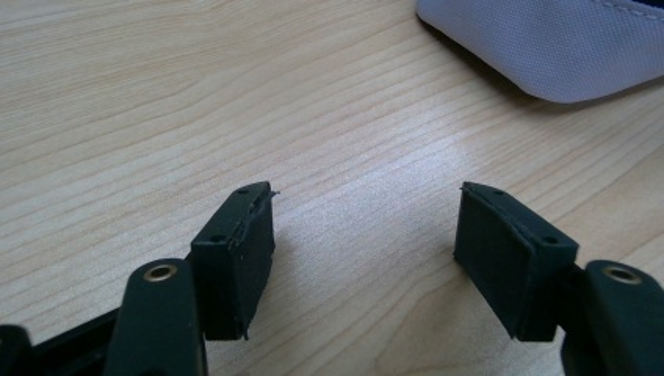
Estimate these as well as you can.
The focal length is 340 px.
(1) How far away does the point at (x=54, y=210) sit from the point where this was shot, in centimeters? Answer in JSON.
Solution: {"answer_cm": 11.3}
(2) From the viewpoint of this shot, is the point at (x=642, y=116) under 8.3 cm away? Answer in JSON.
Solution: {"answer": false}
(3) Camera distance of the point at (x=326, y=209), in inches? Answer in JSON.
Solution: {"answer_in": 4.5}
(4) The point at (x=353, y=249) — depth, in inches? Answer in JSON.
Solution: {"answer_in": 4.2}
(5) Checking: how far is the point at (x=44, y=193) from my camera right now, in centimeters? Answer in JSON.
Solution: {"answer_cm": 11.6}
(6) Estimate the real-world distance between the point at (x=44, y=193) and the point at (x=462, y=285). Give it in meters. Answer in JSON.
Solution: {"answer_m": 0.142}
